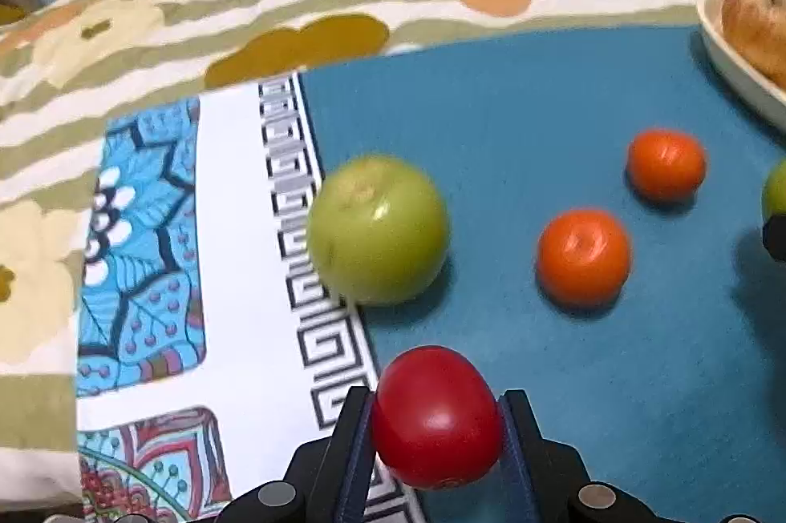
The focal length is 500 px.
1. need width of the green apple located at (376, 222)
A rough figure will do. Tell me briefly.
roughly 5 cm
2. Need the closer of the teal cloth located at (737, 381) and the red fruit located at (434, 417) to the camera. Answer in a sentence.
The red fruit sits closer.
